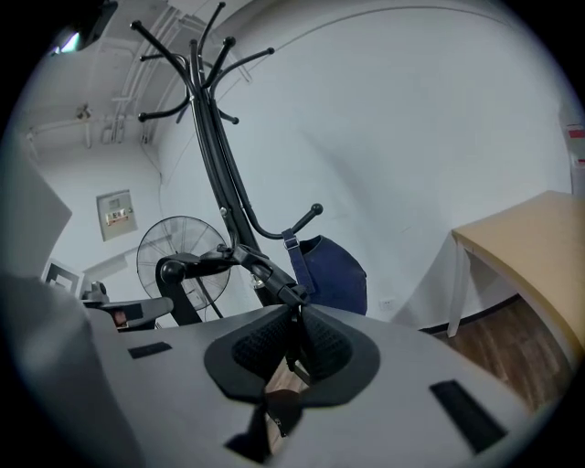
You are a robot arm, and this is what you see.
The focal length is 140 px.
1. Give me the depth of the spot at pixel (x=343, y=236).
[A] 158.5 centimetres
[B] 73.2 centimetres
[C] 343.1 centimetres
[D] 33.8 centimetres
[B] 73.2 centimetres
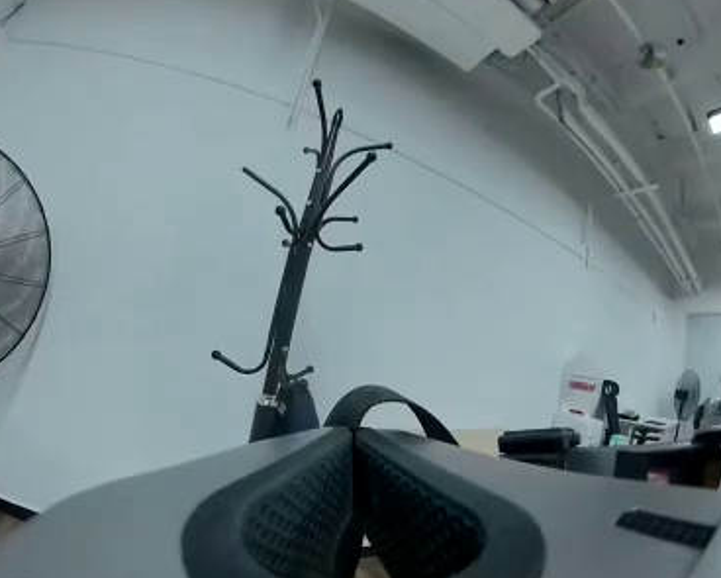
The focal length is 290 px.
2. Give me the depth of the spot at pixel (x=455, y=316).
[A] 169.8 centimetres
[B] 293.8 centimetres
[A] 169.8 centimetres
